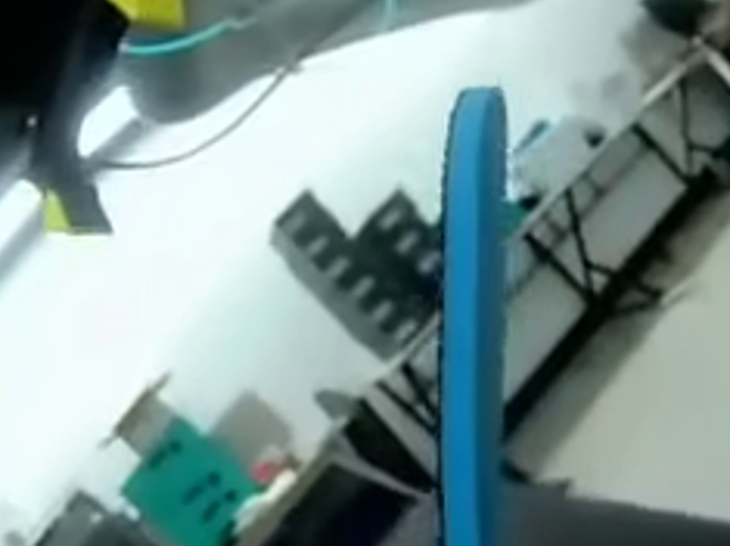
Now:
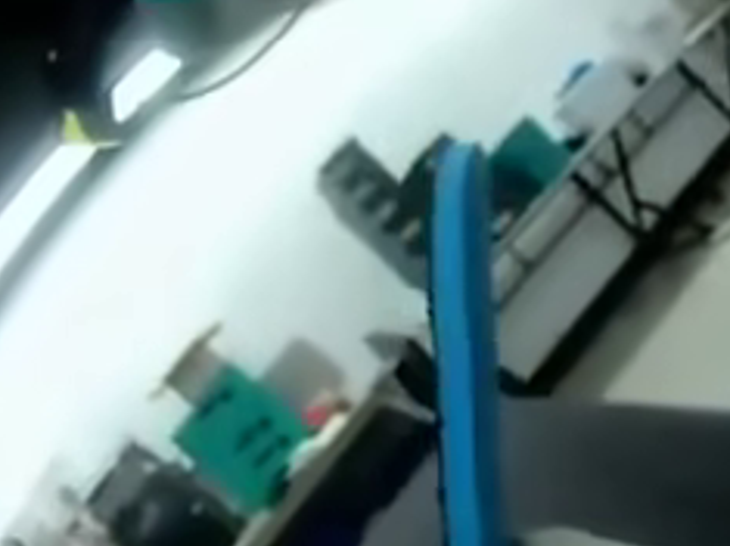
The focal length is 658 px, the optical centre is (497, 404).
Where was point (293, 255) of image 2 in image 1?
[246, 308]
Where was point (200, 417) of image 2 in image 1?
[148, 468]
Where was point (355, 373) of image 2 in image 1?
[304, 431]
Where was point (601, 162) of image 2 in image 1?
[553, 223]
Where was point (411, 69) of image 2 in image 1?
[369, 124]
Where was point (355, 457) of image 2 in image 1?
[303, 515]
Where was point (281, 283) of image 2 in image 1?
[231, 336]
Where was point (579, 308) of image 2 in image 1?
[528, 369]
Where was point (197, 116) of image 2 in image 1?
[155, 161]
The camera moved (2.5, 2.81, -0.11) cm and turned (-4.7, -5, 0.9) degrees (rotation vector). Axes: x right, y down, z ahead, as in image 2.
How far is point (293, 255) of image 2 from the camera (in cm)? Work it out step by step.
In image 1: (246, 308)
Lens distortion: too large to triangulate
Depth by eye ≈ 288.1 cm
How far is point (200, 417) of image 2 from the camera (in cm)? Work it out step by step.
In image 1: (148, 468)
Lens distortion: too large to triangulate
Depth by eye ≈ 252.1 cm
